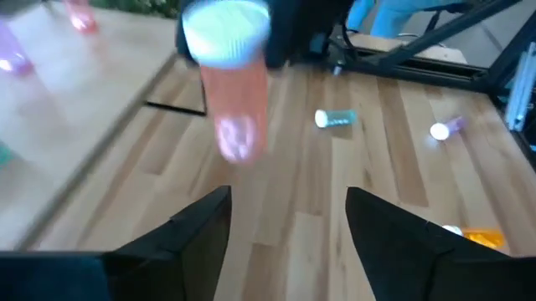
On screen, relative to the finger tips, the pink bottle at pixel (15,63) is higher.
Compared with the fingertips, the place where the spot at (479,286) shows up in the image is lower.
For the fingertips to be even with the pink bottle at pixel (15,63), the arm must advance 15.8cm.
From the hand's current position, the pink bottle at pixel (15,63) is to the left.
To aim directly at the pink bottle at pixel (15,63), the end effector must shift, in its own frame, up.
